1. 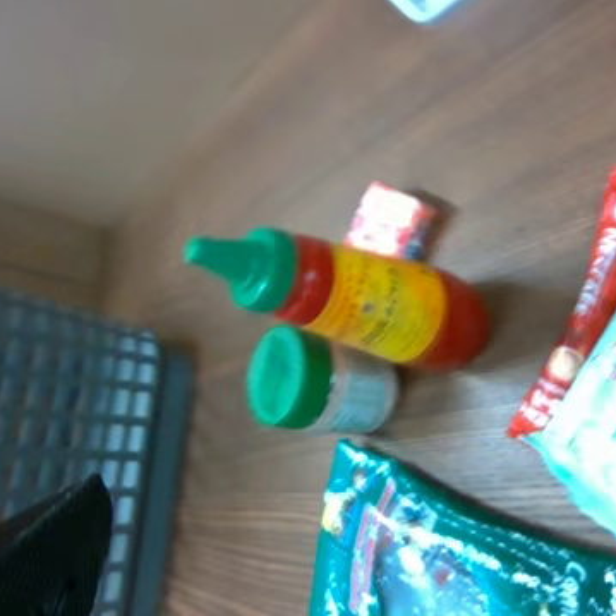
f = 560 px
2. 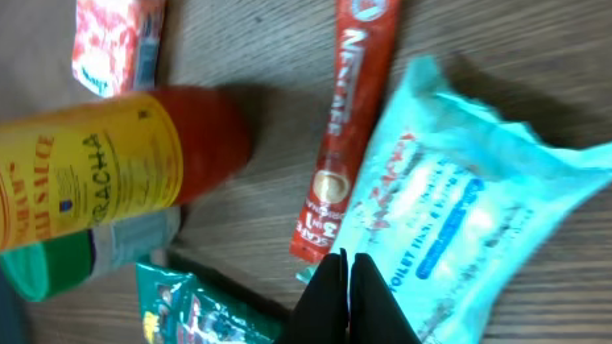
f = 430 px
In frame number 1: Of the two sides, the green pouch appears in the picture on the right.
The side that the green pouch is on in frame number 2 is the left.
